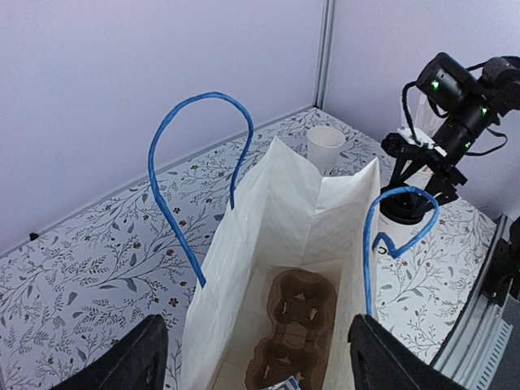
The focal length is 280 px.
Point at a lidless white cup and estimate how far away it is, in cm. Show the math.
Position in the image: (326, 141)
Endpoints: (307, 150), (340, 150)
Size in pixels = 340 - 307 = 33 px
Physical size: about 7.4 cm
Distance from the camera = focal length * physical size / size in pixels = 280 * 7.4 / 33 = 62.8 cm
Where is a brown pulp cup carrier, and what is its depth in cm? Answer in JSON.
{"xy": [302, 298], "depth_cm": 44.0}
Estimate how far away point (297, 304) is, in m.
0.435
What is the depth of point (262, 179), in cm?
29.7
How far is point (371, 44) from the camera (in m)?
0.703
